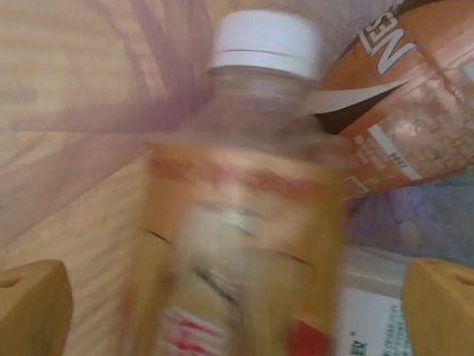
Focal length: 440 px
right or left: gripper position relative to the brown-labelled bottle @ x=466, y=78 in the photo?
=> left
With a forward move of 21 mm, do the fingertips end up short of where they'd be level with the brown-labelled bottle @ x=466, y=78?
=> yes
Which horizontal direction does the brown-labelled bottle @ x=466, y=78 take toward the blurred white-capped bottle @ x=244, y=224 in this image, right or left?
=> left
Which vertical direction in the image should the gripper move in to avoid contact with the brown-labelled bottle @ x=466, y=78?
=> down
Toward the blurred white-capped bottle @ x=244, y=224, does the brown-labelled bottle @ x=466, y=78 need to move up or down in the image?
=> down
